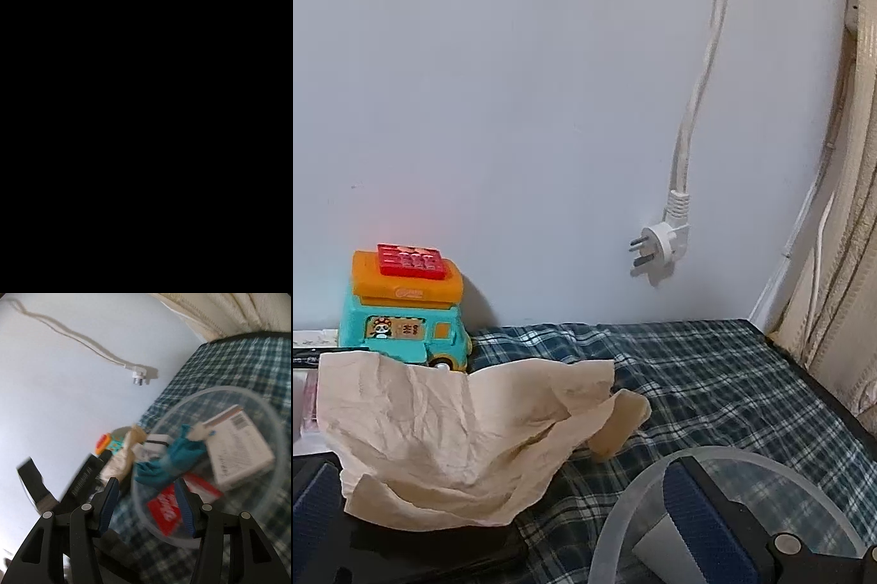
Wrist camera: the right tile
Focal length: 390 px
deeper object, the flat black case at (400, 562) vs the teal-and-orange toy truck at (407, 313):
the teal-and-orange toy truck
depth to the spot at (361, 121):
185 millimeters
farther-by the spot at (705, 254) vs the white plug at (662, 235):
92 millimeters
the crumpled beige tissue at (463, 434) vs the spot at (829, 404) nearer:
the crumpled beige tissue at (463, 434)
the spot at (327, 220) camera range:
199 millimeters
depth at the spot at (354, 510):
107 millimeters
